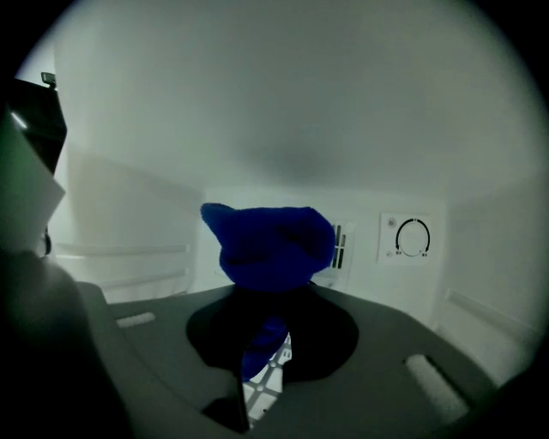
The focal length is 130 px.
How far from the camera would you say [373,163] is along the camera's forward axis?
75 mm

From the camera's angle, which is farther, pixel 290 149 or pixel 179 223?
pixel 179 223

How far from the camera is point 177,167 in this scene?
0.115 meters

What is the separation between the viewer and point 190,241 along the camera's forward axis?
186 mm

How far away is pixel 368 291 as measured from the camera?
0.361 ft

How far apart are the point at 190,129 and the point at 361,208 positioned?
0.530ft

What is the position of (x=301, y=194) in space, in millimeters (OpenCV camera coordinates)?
(28, -26, 146)

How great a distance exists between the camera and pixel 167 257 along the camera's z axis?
0.151 meters

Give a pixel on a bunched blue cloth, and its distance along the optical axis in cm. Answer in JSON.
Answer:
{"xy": [271, 243], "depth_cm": 7.5}

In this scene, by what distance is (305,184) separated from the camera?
13.5 cm

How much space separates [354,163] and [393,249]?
102 millimetres

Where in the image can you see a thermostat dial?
(413, 237)

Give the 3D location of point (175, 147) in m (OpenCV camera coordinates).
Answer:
(-0.079, -0.054, 0.078)

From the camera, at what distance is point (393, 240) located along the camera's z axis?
0.108 metres

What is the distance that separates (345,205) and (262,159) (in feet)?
0.316

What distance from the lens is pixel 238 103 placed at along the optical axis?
46mm

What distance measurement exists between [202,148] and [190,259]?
0.181 meters

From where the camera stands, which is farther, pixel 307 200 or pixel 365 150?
pixel 307 200
